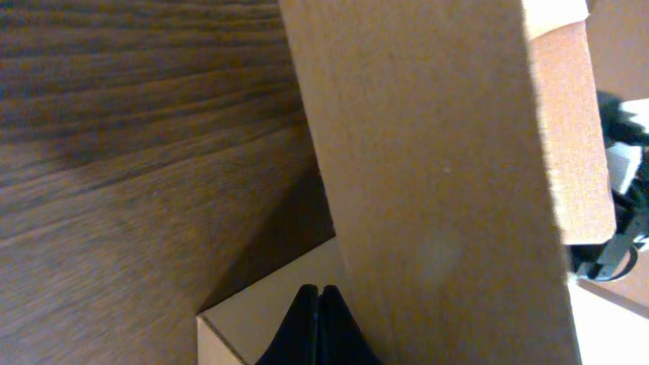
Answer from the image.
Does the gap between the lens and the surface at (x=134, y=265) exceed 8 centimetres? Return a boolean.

true

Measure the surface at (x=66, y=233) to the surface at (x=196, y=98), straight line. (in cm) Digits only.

4.9

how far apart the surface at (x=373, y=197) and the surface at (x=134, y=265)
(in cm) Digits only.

8.2

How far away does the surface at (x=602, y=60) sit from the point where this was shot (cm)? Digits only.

70.0

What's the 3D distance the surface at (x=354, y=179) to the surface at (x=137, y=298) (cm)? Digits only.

8.9

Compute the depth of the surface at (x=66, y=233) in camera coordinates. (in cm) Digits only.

8.3

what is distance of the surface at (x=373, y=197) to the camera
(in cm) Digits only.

6.2

